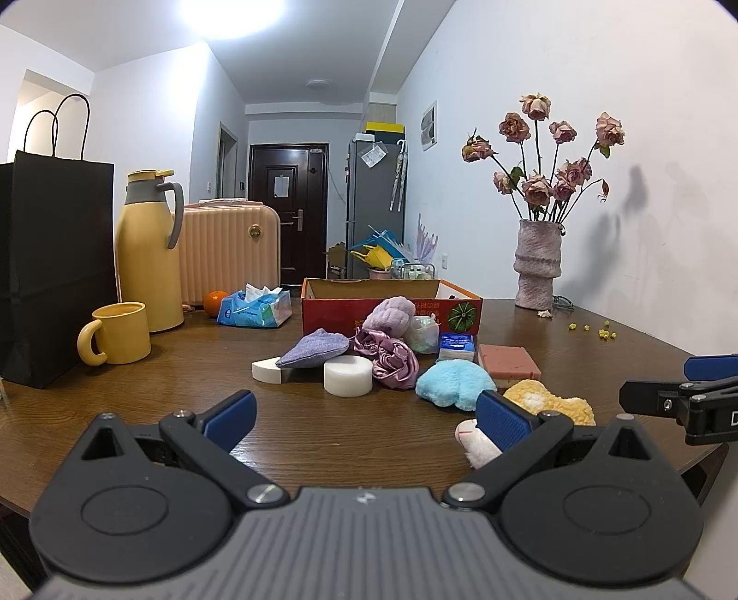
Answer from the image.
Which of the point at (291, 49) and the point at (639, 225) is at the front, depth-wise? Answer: The point at (639, 225)
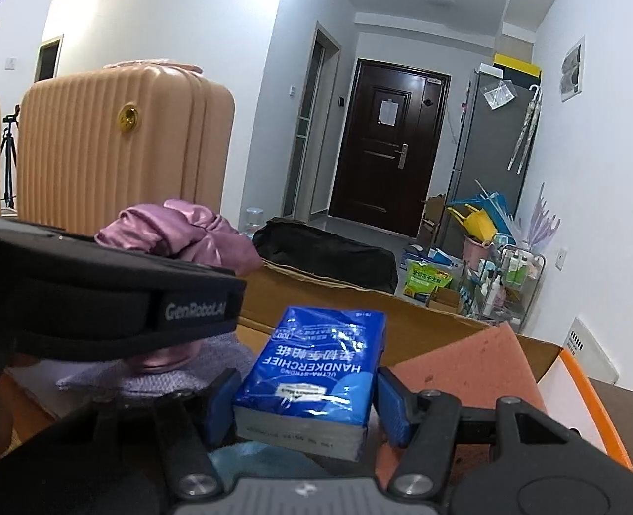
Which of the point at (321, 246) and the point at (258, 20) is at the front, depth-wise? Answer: The point at (321, 246)
